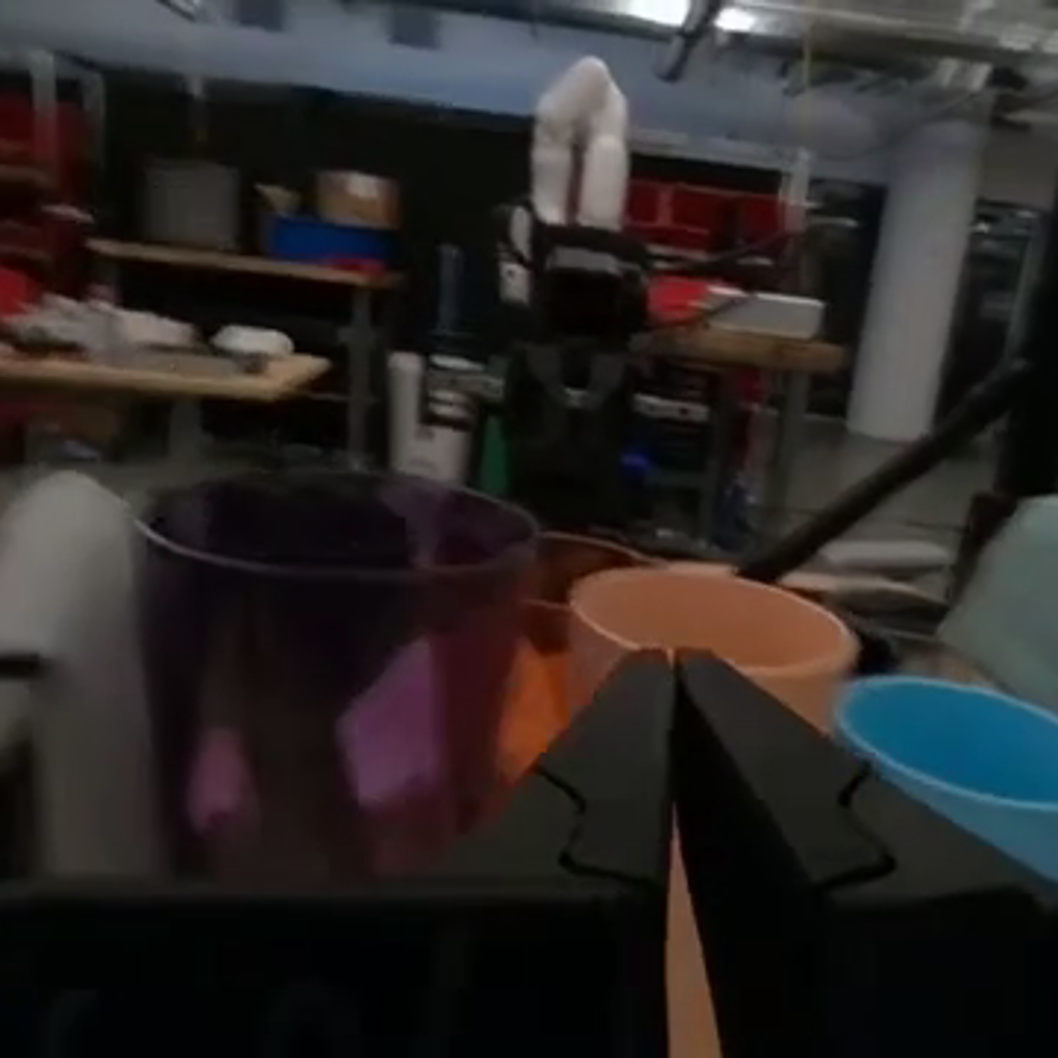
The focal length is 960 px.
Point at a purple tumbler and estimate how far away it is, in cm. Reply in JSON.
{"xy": [336, 583], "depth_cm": 17.5}
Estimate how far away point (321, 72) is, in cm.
472.0
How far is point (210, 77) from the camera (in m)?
4.578
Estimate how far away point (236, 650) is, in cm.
17.9
